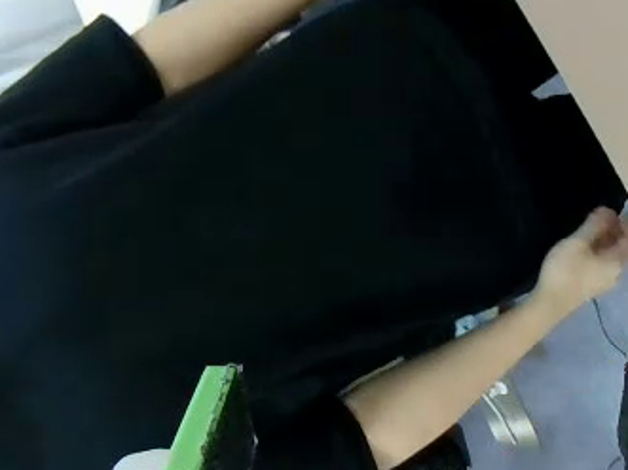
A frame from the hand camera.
| the black T-shirt near (243, 199) distance from lens | 21.1 in |
| farther item, pixel (332, 67) vs pixel (507, 398) | Pixel (507, 398) |
| depth order pixel (25, 209) vs pixel (425, 18) - farther | Pixel (425, 18) |
| pixel (44, 370) distance from lens | 19.3 in |
| point-to-point distance pixel (425, 18)–the black T-shirt near (243, 199) | 9.7 in |
| point-to-point distance pixel (25, 209)–pixel (332, 67) | 11.0 in |
| camera depth of pixel (118, 400) | 19.6 in |
